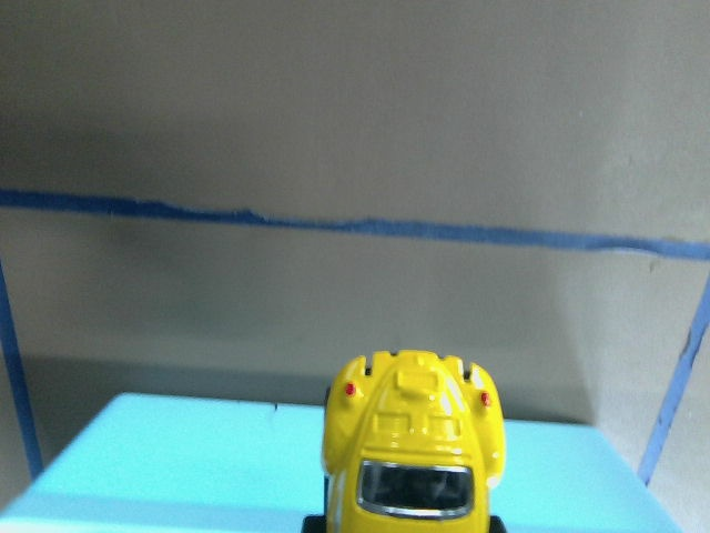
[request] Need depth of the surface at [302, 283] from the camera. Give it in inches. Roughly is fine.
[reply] Its depth is about 11 inches.
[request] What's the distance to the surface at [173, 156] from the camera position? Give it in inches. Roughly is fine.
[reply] The camera is 10 inches from the surface at [173, 156].
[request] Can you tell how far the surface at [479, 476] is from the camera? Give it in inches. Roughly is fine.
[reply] It's 5 inches away.
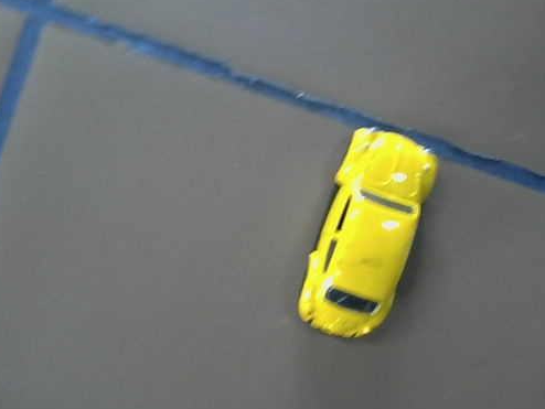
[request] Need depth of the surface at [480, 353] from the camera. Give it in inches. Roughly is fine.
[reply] Its depth is about 11 inches.
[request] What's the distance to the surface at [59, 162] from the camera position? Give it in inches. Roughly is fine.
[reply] The camera is 10 inches from the surface at [59, 162].
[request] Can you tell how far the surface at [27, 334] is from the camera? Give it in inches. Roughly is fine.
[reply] It's 10 inches away.
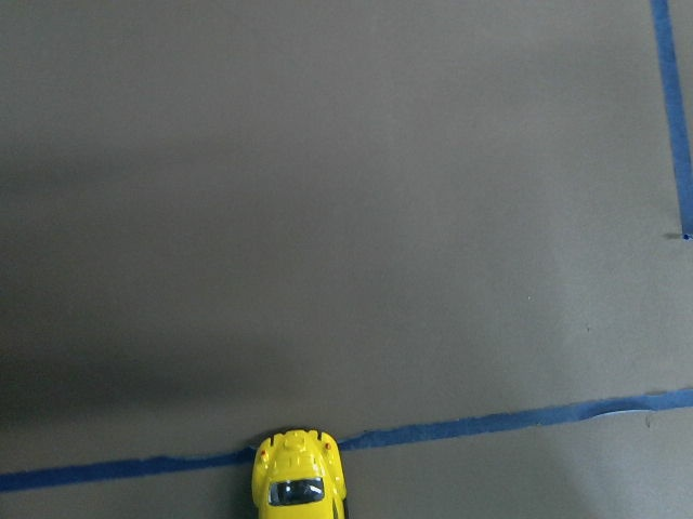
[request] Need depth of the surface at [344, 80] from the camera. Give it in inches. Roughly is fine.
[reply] Its depth is about 11 inches.
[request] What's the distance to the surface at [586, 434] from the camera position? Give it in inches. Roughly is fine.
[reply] The camera is 11 inches from the surface at [586, 434].
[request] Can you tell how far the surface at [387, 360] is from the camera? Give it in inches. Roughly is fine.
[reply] It's 11 inches away.
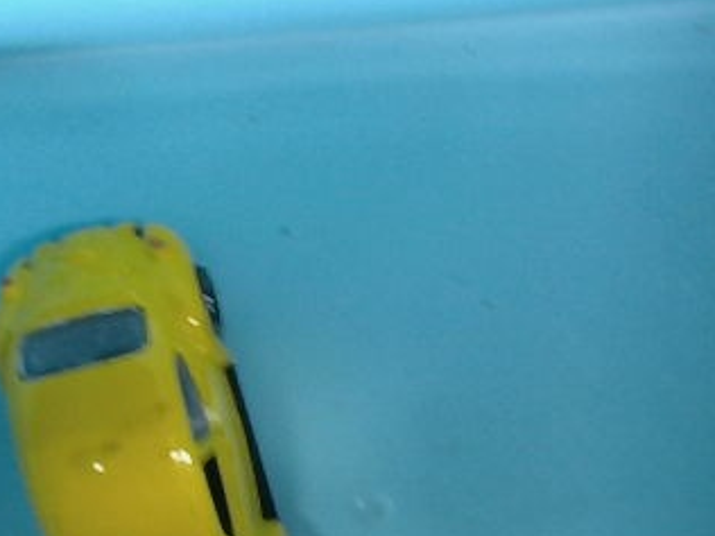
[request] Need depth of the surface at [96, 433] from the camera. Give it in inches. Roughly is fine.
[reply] Its depth is about 8 inches.
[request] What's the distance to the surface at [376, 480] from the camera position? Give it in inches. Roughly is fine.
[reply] The camera is 10 inches from the surface at [376, 480].
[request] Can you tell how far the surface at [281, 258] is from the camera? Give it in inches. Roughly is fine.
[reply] It's 9 inches away.
